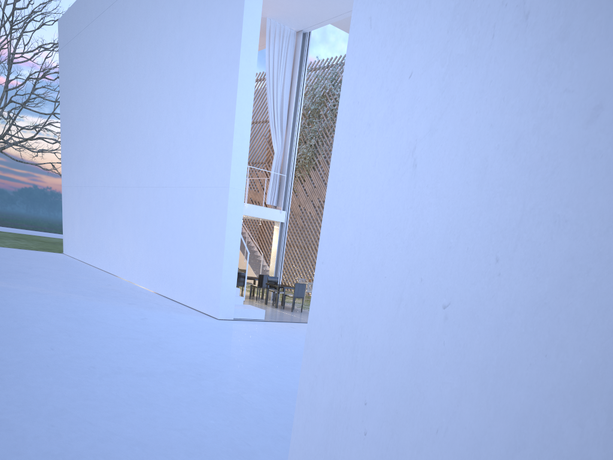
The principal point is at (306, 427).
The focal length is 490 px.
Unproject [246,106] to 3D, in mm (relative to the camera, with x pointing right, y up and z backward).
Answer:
(-603, 3251, -4987)

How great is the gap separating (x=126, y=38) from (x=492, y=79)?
28.0 ft

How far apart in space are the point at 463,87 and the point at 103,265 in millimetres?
9279

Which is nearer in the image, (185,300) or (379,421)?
(379,421)

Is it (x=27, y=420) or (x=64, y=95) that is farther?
(x=64, y=95)

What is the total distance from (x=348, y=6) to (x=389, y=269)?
23.2ft

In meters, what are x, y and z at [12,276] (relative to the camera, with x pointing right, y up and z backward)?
(-3.91, 2.02, -6.57)

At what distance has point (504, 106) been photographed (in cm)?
73

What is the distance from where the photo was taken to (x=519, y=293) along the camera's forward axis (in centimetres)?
74

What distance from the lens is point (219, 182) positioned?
533 cm

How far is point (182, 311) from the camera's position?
5.83 m

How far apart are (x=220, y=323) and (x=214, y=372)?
212cm

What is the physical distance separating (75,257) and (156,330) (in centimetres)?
725

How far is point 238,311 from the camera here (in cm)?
583

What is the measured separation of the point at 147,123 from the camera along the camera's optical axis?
670 cm

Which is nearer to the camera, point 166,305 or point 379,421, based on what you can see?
point 379,421

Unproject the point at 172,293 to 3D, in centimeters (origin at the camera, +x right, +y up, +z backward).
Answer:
(-179, 180, -659)

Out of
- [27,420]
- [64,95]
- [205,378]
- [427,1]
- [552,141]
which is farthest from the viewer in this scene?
[64,95]

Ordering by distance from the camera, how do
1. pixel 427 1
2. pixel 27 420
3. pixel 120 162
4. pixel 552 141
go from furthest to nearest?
pixel 120 162, pixel 27 420, pixel 427 1, pixel 552 141

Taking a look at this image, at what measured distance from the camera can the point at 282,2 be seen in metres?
6.19

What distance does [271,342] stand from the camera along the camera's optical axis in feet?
15.9

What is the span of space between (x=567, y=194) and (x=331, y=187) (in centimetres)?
52

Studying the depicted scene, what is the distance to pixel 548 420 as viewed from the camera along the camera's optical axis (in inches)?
28.6
